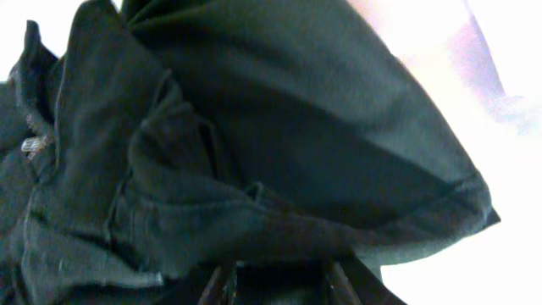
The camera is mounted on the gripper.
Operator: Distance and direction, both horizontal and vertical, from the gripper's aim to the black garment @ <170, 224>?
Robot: 3.5 centimetres to the left, 0.8 centimetres up
